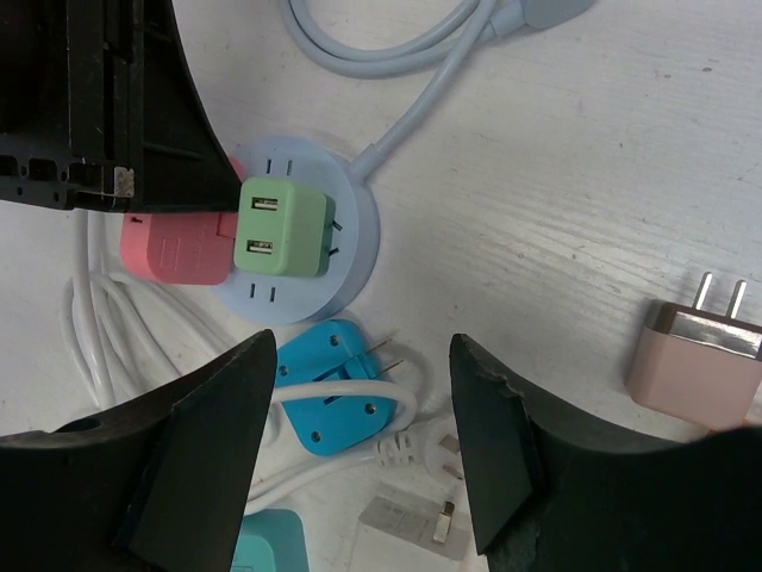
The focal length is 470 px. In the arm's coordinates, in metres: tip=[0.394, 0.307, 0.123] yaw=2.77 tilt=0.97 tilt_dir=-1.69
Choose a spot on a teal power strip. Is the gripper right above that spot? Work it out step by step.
Teal power strip: at (270, 545)
Where the gripper would land: (436, 332)
Offset right in the picture ≈ -0.084 m
Offset up in the picture ≈ -0.114 m
Picture right, in the arm's axes = (cos(yaw), sin(yaw)) = (cos(2.77), sin(2.77)) = (-0.932, 0.363)
Picture up, in the arm's axes = (-sin(yaw), cos(yaw)) = (-0.363, -0.932)
Move = offset right × picture right + offset up × picture up = -0.084 × (-0.932, 0.363) + (-0.114) × (-0.363, -0.932) = (0.120, 0.076) m
New position = tip + move = (0.394, 0.307) + (0.120, 0.076) = (0.514, 0.383) m
Length of the move = √(0.120² + 0.076²) = 0.142 m
Lined up (within 0.02 m)? 0.142 ≥ 0.02, so no
